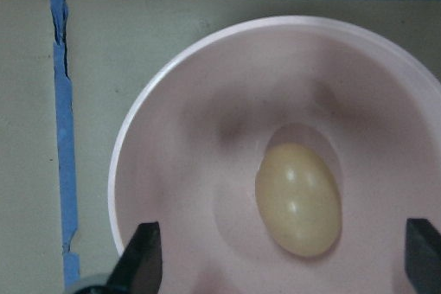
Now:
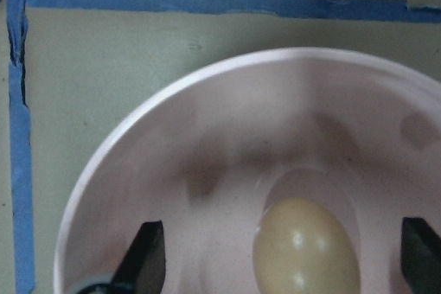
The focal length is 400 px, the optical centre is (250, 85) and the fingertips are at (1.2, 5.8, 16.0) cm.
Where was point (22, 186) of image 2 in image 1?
[65, 144]
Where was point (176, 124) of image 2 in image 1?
[192, 84]
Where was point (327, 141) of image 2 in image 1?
[314, 98]
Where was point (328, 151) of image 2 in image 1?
[315, 107]
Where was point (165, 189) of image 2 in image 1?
[185, 141]
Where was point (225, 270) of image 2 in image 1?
[234, 205]
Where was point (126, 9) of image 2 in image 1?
out of view
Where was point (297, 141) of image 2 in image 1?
[290, 99]
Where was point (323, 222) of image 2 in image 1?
[310, 161]
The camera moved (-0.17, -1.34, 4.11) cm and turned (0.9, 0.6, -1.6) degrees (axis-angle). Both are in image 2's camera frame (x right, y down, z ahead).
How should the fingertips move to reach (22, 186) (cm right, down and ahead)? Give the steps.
Match in image 1: (65, 144)
Lens distortion: small
Without the rotation = (65, 144) rotated by (-0.9, -0.6, 1.6) degrees = (58, 145)
Disparity in y = 145 - 186 = -41 px
Pixels from centre = 145 - 85 = 60 px
Depth = (focal length * move down - pixels from centre * move ahead) / disparity = (400 * (-1.34) - 60 * 4.11) / (-41) = (-536 - 246.6) / (-41) = -782.6 / (-41) = 19.1 cm
Right of the camera = (x - centre x) * depth / focal length = (22 - 250) * 19.1 / 400 = -10.9 cm
Down from the camera = (y - centre y) * depth / focal length = (186 - 85) * 19.1 / 400 = 4.8 cm
Offset = (right, down, depth) - fingertips = (-10.9, 4.8, 19.1) - (1.2, 5.8, 16.0) = (-12.1, -1.0, 3.1) cm
Between the fingers? no
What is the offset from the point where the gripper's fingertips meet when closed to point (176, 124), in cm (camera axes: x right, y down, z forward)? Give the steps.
Match in image 1: (192, 84)
Lens distortion: small
Without the rotation = (192, 84) rotated by (-0.9, -0.6, 1.6) degrees = (188, 89)
Disparity in y = 89 - 124 = -35 px
Pixels from centre = 89 - 85 = 4 px
Depth = (focal length * move down - pixels from centre * move ahead) / disparity = (400 * (-1.34) - 4 * 4.11) / (-35) = (-536 - 16.44) / (-35) = -552.44 / (-35) = 15.8 cm
Right of the camera = (x - centre x) * depth / focal length = (176 - 250) * 15.8 / 400 = -2.9 cm
Down from the camera = (y - centre y) * depth / focal length = (124 - 85) * 15.8 / 400 = 1.5 cm
Offset = (right, down, depth) - fingertips = (-2.9, 1.5, 15.8) - (1.2, 5.8, 16.0) = (-4.1, -4.3, -0.2) cm
Between the fingers? no
